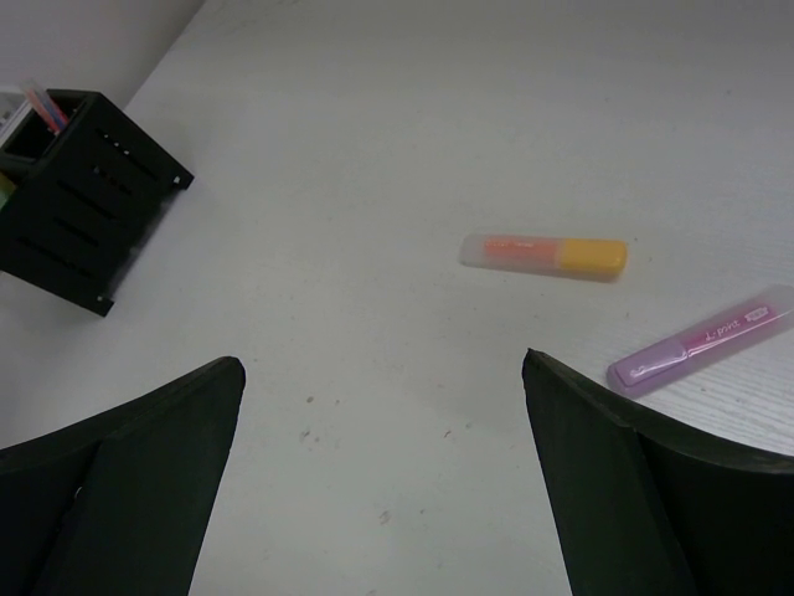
Question: tool tip to the purple highlighter @ x=757, y=319, distance please
Roughly is fine. Reply in plain English.
Answer: The gap from the gripper tips to the purple highlighter @ x=757, y=319 is around 0.26 metres.

Question: How far is the stubby yellow highlighter @ x=577, y=257 in front of your fingers, counting only the gripper's forward direction? Roughly is fine. Reply in plain English.
Answer: Ignoring sideways offset, the stubby yellow highlighter @ x=577, y=257 is ahead of the fingertips along the gripper's axis by 0.16 metres.

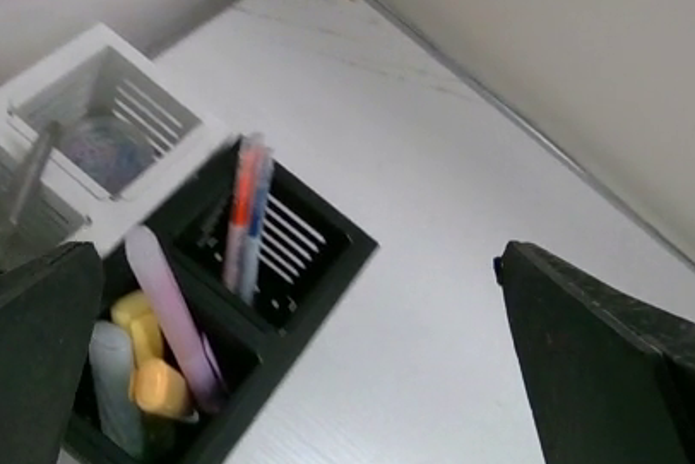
Question: tool tip to the purple highlighter @ x=144, y=254, distance please
Roughly is fine. Reply in plain English.
Answer: The gap from the gripper tips to the purple highlighter @ x=144, y=254 is around 0.17 metres.

Question: How far is the black container @ x=315, y=250 in front of your fingers, counting only the gripper's forward direction? Roughly is fine. Reply in plain English.
Answer: Ignoring sideways offset, the black container @ x=315, y=250 is ahead of the fingertips along the gripper's axis by 0.15 metres.

